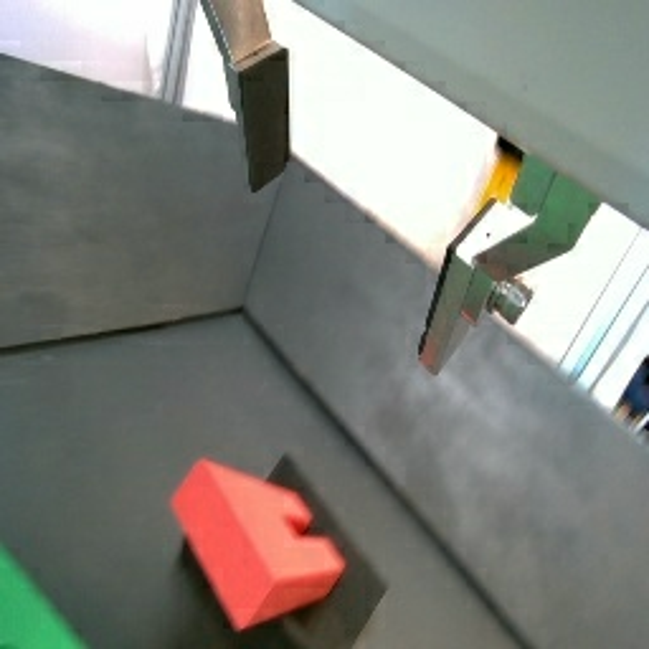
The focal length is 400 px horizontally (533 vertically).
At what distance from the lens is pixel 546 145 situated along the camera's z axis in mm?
63

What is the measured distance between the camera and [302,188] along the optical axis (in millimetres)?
615

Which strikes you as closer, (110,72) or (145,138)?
(145,138)

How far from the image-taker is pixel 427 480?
0.431m

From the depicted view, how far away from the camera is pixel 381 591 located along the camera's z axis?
0.306m

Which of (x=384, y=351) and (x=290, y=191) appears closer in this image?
(x=384, y=351)

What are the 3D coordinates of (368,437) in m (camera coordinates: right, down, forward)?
(0.060, 0.095, 0.458)

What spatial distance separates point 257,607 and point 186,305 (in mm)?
355

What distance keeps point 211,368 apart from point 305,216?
0.772ft

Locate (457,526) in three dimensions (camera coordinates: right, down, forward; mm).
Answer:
(146, 155, 410)

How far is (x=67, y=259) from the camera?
0.391 meters

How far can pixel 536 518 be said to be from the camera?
15.78 inches

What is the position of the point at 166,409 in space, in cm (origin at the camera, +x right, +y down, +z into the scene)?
(-14.8, 6.1, 38.9)

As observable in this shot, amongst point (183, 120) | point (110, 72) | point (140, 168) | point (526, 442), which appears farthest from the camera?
point (110, 72)

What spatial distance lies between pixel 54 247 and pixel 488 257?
1.367 feet

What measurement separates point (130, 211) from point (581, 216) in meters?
0.457

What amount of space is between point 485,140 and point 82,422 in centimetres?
54.2

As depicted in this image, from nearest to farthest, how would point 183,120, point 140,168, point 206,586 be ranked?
point 206,586 < point 140,168 < point 183,120

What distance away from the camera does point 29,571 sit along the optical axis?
0.822ft

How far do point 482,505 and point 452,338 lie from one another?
1.159ft

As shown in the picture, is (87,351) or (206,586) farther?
(87,351)

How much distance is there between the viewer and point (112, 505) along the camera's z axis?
0.301 m

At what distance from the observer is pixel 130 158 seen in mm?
449
